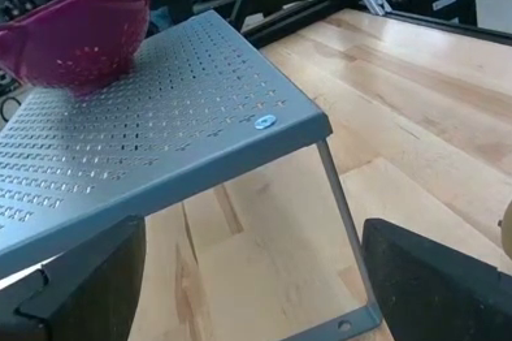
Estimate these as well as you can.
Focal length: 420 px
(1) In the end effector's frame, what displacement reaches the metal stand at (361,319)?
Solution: Move the gripper 0.075 m to the right, 0.117 m down and 0.103 m forward.
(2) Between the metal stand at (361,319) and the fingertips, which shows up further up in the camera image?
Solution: In the camera image, the fingertips appear further up.
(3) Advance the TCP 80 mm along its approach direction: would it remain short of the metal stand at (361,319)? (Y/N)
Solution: Y.
